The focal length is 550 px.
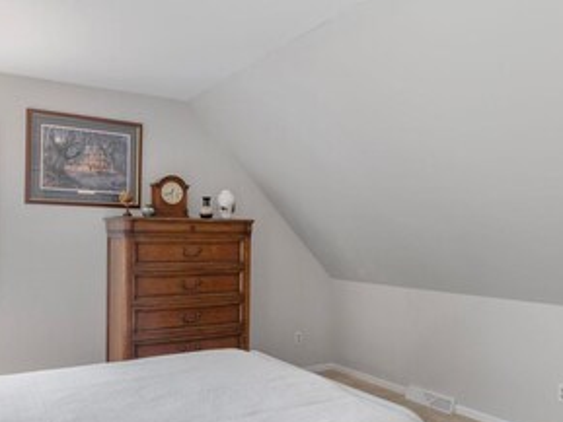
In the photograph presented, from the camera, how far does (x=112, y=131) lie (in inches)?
168

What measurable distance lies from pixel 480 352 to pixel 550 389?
21.6 inches

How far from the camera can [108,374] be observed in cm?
257

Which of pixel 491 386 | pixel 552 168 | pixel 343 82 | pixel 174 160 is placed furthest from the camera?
pixel 174 160

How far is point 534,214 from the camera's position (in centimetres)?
298

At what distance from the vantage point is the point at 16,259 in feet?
12.8

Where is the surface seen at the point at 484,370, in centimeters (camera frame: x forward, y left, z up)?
(381, -144, -114)

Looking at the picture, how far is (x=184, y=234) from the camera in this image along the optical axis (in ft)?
13.2

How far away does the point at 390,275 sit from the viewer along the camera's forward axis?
4528 millimetres

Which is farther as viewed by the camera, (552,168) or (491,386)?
(491,386)

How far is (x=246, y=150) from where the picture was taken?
456 cm

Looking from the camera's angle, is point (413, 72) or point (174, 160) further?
point (174, 160)

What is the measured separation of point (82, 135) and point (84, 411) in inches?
102

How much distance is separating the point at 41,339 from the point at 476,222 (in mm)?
3105

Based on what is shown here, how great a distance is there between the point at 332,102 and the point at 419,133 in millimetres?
600

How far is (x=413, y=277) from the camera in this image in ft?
14.1

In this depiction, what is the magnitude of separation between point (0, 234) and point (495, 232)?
329cm

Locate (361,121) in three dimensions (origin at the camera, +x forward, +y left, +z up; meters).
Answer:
(3.33, -0.48, 0.53)

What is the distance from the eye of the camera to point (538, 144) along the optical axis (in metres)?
2.60

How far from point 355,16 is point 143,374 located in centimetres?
201

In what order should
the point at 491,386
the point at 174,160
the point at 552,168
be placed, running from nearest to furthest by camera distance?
the point at 552,168 < the point at 491,386 < the point at 174,160

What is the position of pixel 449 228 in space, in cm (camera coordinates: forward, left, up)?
(355, -109, -12)

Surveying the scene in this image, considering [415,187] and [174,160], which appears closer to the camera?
[415,187]
